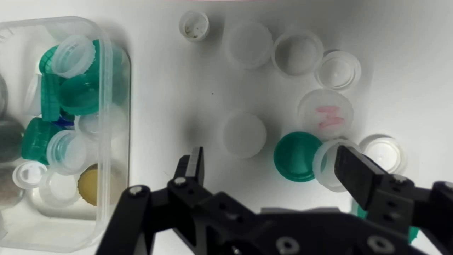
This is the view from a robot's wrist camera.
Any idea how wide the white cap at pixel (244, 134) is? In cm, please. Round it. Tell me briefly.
Best guess: 4 centimeters.
